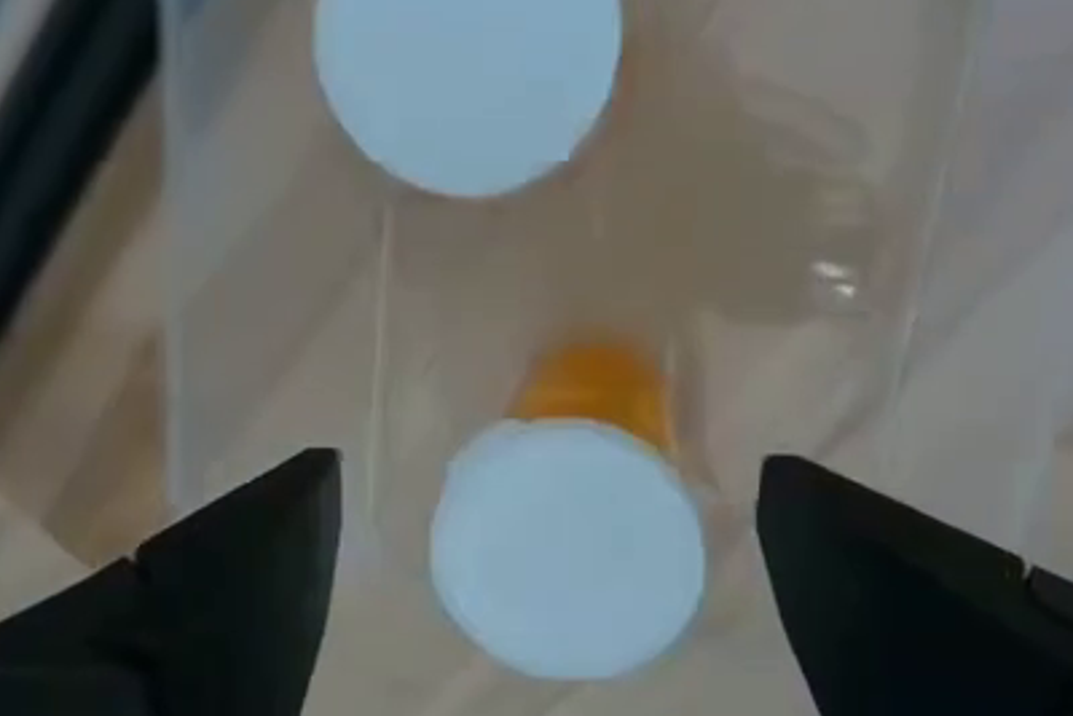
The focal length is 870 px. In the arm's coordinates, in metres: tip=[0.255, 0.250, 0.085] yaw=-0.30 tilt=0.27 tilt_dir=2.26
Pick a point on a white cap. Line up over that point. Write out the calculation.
White cap: pixel (564, 532)
Going straight down, the gripper lands at: (593, 440)
Gap right in the image ≈ -0.004 m
Gap up in the image ≈ -0.016 m
Image right, in the arm's axes = (cos(yaw), sin(yaw)) = (cos(-0.30), sin(-0.30)) = (0.955, -0.296)
Image up, in the arm's axes = (-sin(yaw), cos(yaw)) = (0.296, 0.955)
Move = gap right × image right + gap up × image up = -0.004 × (0.955, -0.296) + (-0.016) × (0.296, 0.955) = (-0.009, -0.014) m
Target = tip + move = (0.255, 0.250) + (-0.009, -0.014) = (0.246, 0.236) m
Distance to move = √((-0.009)² + (-0.014)²) = 0.017 m
Lined up before moving (within 0.02 m)? 0.017 < 0.02, so yes
